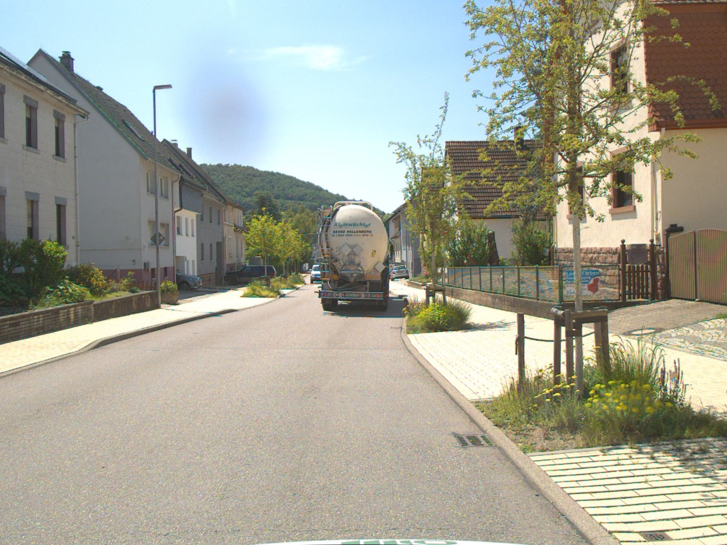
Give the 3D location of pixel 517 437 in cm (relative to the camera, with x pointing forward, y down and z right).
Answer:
(671, 143, 140)

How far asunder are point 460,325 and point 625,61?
12.1 meters

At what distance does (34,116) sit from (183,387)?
18.4 m

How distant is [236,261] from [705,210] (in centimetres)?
6034

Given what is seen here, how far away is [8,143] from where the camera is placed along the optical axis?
22669 mm

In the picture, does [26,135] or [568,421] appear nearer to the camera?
[568,421]

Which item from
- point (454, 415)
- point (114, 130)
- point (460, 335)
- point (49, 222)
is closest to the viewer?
point (454, 415)

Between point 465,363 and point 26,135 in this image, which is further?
point 26,135

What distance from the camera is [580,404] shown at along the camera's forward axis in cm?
690

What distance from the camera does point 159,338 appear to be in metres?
17.5

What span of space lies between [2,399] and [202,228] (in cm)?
4678

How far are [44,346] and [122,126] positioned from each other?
97.5 ft

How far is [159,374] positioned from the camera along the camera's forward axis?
36.9 ft

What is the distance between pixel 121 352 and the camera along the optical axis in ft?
48.7

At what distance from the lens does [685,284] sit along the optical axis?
56.5 ft

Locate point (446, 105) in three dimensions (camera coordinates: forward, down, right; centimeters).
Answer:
(1900, -413, 215)

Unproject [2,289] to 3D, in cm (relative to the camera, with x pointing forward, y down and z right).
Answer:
(1951, 44, -962)

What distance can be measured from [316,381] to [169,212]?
118ft

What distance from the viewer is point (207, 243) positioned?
187 ft

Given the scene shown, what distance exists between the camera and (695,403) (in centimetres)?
719

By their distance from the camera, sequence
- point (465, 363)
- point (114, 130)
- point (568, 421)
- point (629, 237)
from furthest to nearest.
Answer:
point (114, 130)
point (629, 237)
point (465, 363)
point (568, 421)

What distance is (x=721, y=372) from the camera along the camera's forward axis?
9355 millimetres

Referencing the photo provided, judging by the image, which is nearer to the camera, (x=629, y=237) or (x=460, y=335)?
(x=460, y=335)
